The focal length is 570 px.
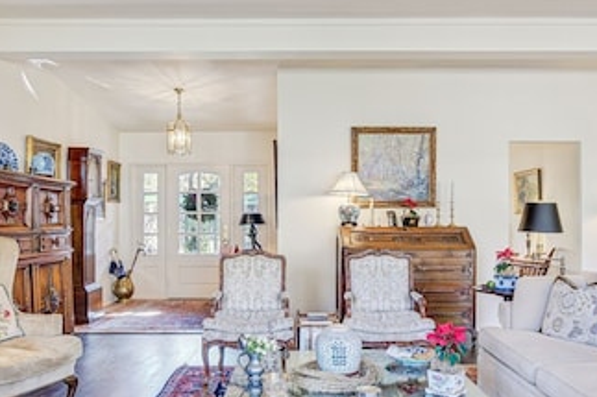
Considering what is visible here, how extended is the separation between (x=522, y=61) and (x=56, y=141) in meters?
4.91

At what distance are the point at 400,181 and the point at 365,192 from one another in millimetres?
496

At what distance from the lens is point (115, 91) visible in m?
6.77

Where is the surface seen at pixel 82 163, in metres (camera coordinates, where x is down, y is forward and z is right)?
(-0.40, 6.51, -2.50)

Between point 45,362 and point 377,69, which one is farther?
point 377,69

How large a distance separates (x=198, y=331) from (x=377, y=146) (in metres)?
2.74

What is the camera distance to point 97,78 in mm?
6277

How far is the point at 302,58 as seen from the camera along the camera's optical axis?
4.89 metres

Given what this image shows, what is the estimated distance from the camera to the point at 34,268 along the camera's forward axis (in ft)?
14.7

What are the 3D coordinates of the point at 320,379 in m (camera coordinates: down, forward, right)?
(0.92, 2.86, 0.11)

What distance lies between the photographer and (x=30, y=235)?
4411mm

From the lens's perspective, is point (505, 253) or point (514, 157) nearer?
point (505, 253)

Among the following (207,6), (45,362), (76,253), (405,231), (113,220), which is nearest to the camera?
(45,362)

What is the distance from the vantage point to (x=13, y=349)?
129 inches

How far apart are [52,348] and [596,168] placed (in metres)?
5.35

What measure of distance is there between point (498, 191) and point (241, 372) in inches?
155

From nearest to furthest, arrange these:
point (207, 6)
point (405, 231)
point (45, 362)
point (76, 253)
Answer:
1. point (45, 362)
2. point (207, 6)
3. point (405, 231)
4. point (76, 253)

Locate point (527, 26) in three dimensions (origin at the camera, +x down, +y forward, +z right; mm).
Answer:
(-1395, 4630, 1859)

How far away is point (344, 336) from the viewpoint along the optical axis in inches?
117

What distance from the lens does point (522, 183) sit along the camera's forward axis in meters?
7.66

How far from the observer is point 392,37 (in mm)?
4624

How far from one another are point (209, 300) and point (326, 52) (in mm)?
4692
